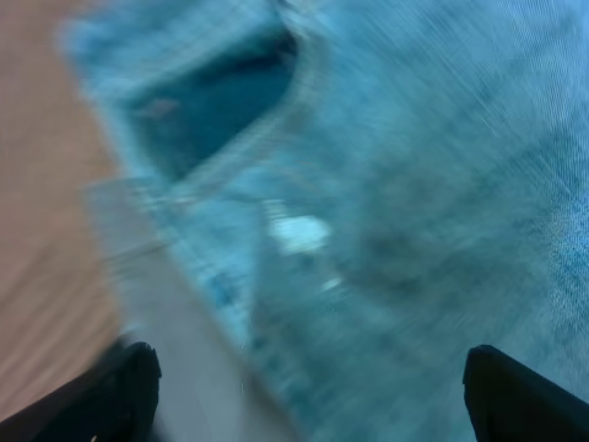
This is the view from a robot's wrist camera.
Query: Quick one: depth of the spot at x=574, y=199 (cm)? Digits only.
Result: 15.3
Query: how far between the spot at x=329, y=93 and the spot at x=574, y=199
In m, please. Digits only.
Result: 0.108
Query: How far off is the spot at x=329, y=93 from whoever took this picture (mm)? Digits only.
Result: 167
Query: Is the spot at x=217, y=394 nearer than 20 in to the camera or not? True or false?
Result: true
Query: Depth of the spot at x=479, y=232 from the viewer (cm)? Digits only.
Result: 15.9
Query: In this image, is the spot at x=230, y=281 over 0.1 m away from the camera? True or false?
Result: true
